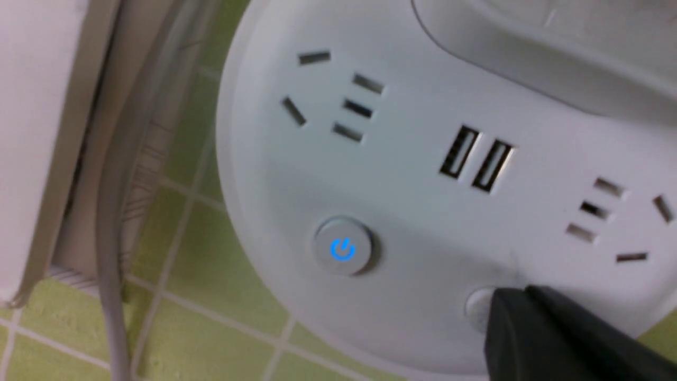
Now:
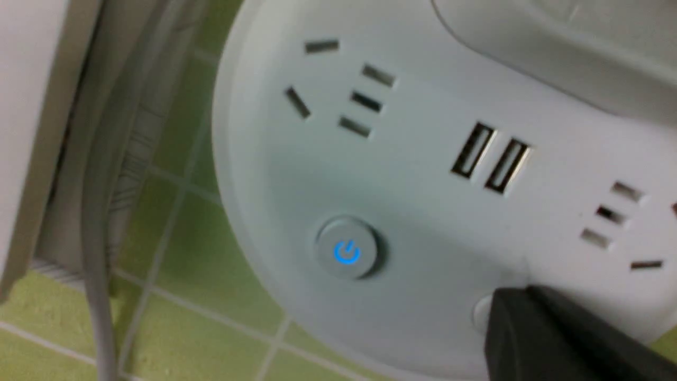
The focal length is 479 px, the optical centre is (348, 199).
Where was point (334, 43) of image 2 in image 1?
[326, 54]
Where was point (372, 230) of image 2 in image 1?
[367, 229]
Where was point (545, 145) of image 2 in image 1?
[527, 145]
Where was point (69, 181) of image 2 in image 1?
[84, 192]
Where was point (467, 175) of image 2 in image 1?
[455, 176]
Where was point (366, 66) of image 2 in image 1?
[356, 76]
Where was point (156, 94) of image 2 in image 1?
[164, 109]
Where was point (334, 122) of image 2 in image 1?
[328, 129]
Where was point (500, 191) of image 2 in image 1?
[487, 190]
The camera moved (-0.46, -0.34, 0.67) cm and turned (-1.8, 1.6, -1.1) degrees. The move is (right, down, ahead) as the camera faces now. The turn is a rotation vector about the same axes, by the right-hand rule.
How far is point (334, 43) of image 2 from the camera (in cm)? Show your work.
Same point in image 1: (326, 54)
Lens distortion: small
Without the rotation = (326, 54) rotated by (1.8, -1.6, 1.1) degrees = (315, 37)
Disparity in x = 315 - 334 = -19 px
Pixels from centre = 315 - 348 = -33 px
Depth = (focal length * move right - pixels from centre * move ahead) / disparity = (479 * (-0.46) - (-33) * 0.67) / (-19) = (-220.34 - (-22.11)) / (-19) = -198.23 / (-19) = 10.4 cm
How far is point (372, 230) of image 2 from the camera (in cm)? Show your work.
Same point in image 1: (367, 229)
Lens distortion: small
Without the rotation = (367, 229) rotated by (1.8, -1.6, 1.1) degrees = (353, 214)
Disparity in x = 353 - 372 = -19 px
Pixels from centre = 353 - 348 = 5 px
Depth = (focal length * move right - pixels from centre * move ahead) / disparity = (479 * (-0.46) - 5 * 0.67) / (-19) = (-220.34 - 3.35) / (-19) = -223.69 / (-19) = 11.8 cm
